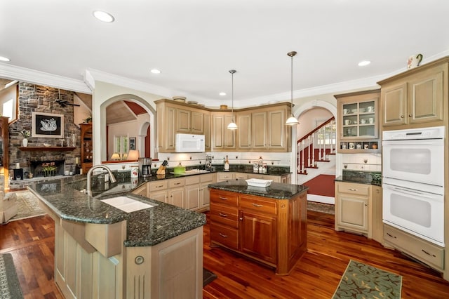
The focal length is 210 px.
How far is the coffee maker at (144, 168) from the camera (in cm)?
413.7
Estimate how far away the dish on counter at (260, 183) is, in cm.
288.3
